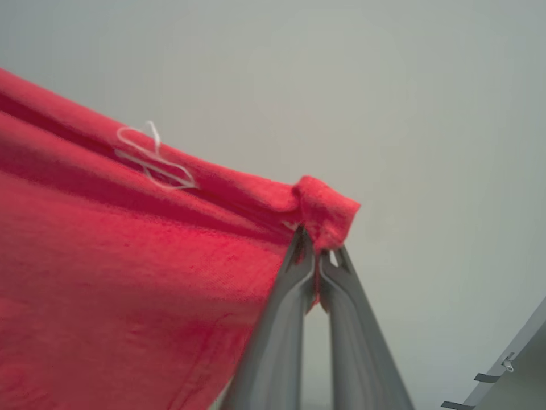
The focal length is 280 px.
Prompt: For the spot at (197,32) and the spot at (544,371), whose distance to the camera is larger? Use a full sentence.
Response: Comparing how far the spot at (197,32) and the spot at (544,371) are from the camera, the farther is the spot at (544,371).

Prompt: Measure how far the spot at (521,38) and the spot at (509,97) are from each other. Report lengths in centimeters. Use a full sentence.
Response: A string stretched from the spot at (521,38) to the spot at (509,97) would measure 6.4 centimeters.

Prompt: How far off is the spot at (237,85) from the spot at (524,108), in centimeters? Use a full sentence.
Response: The actual distance between the spot at (524,108) and the spot at (237,85) is close to 35.1 centimeters.

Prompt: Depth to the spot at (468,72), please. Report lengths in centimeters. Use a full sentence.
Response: From the viewpoint of this photo, the spot at (468,72) is 29.6 centimeters away.

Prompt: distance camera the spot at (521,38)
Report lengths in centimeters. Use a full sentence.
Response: The spot at (521,38) lies at roughly 27.3 centimeters from the camera.

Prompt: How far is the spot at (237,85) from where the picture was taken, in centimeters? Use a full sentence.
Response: From the viewpoint of this photo, the spot at (237,85) is 35.4 centimeters away.

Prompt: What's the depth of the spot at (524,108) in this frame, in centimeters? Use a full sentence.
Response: The spot at (524,108) has a depth from the camera of 29.4 centimeters.

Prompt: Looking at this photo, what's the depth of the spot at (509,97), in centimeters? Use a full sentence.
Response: Measured from the camera, the spot at (509,97) is 29.5 centimeters away.

